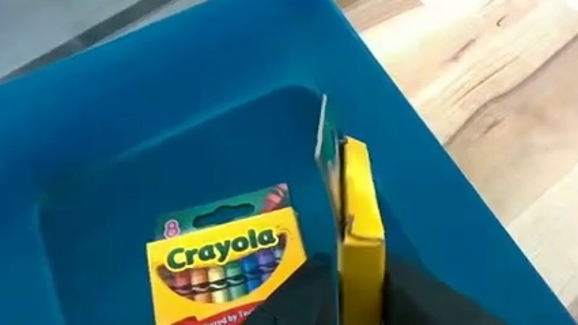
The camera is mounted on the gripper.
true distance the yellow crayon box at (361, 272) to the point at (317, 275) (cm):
0.9
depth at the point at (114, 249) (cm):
22.7
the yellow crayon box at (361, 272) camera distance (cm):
8.9
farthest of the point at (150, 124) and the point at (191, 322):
point at (150, 124)
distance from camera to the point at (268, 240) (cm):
20.3
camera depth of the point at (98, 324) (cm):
20.9
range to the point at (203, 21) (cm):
21.1
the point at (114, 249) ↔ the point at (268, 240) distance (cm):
8.3
